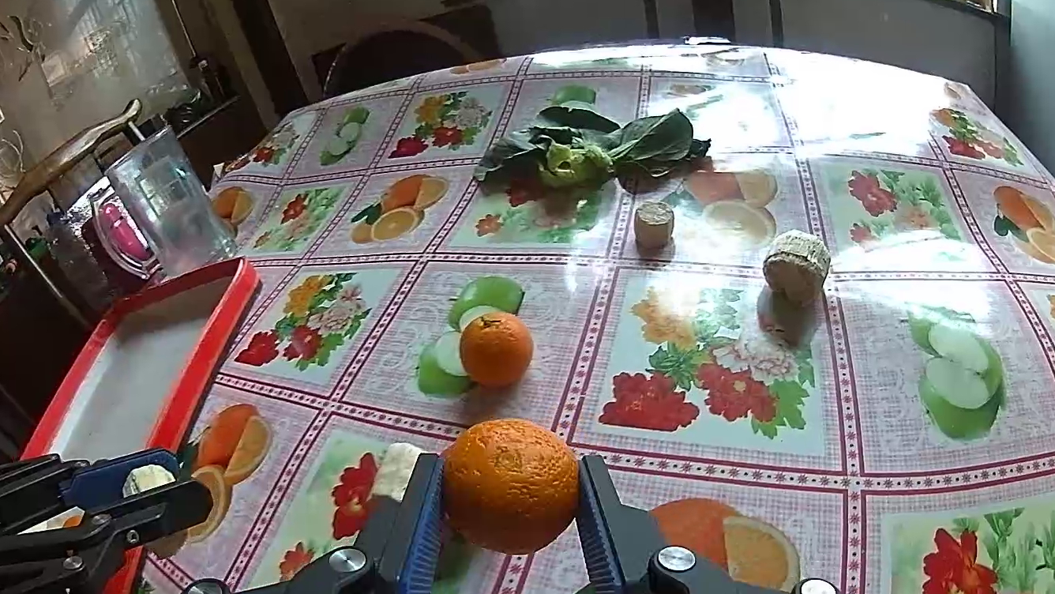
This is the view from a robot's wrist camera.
Query: What's the minimum gripper opening that fits around the orange at (509, 477)? Tell me briefly.
Result: Maybe 32 millimeters.
Query: Find the real distance, not the image one, between the orange at (509, 477) and the tray at (132, 392). Tell me briefly.
Result: roughly 363 millimeters
Query: Checking: how far is the leafy green vegetable at (571, 146) from my camera right now? Tell me briefly.
Result: 331 millimeters, roughly.
